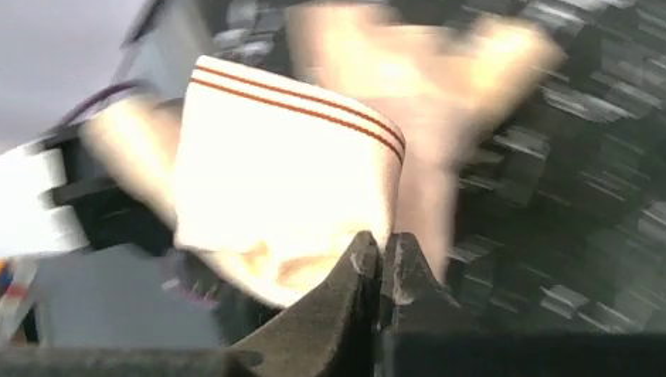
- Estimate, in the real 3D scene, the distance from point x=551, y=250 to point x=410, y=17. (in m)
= 0.192
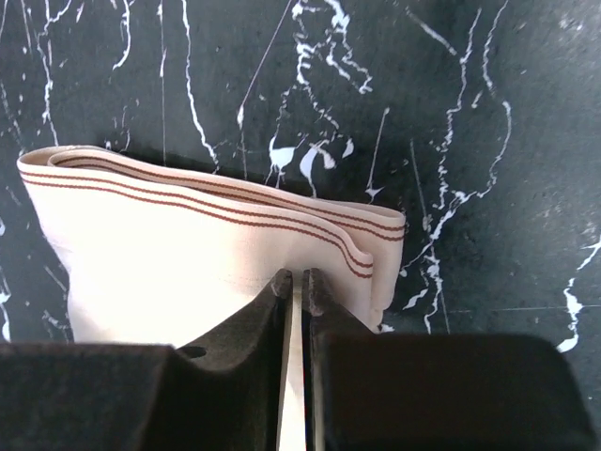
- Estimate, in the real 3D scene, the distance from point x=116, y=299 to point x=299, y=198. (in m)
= 0.118
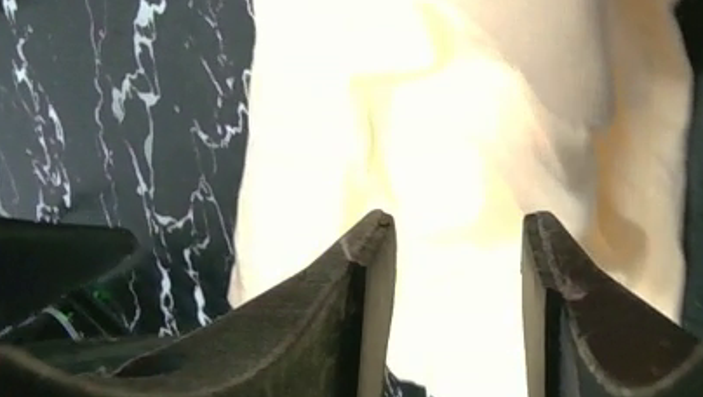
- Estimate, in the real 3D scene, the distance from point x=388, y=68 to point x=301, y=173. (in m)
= 0.068
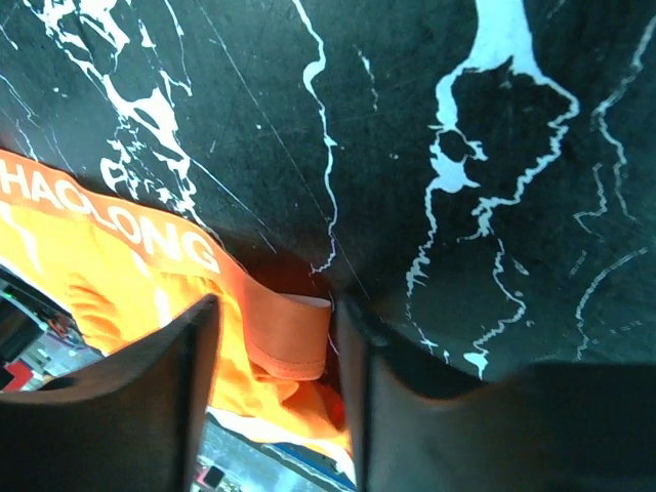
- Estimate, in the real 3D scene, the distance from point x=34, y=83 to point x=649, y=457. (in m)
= 0.190
